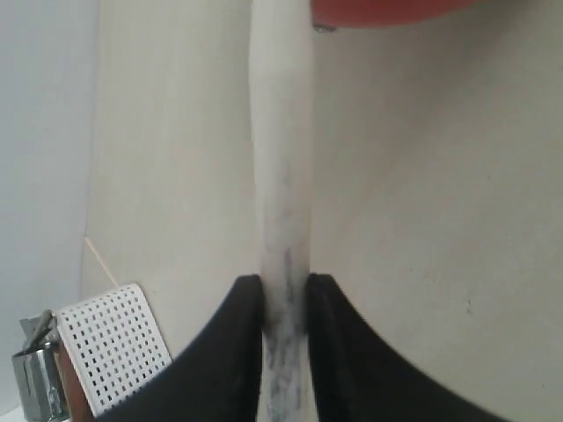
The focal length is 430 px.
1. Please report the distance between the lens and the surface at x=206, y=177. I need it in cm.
33.3
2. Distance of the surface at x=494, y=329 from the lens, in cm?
20.1
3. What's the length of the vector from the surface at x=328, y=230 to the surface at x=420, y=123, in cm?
8.8
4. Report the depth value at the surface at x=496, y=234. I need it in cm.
18.8
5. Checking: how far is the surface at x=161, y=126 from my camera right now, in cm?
35.8
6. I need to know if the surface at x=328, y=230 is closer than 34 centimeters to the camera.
Yes
